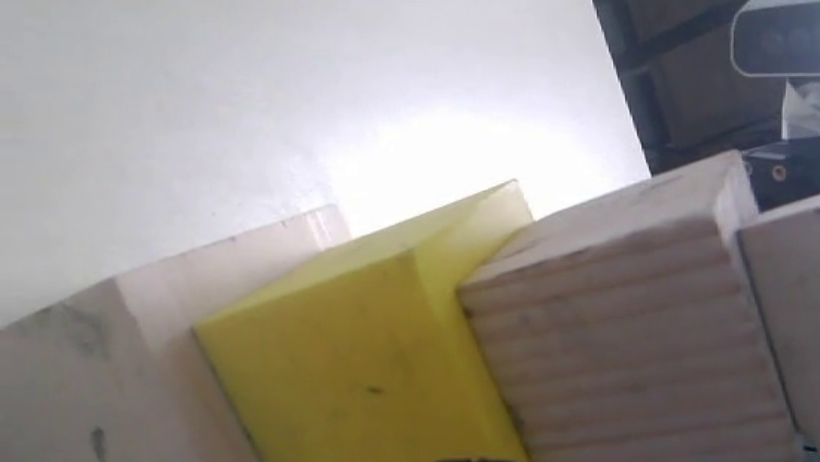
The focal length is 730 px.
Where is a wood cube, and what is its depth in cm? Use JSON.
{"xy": [616, 322], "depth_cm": 12.5}
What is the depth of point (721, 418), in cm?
12.8
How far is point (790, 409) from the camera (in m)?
0.128
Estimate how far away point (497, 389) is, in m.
0.142
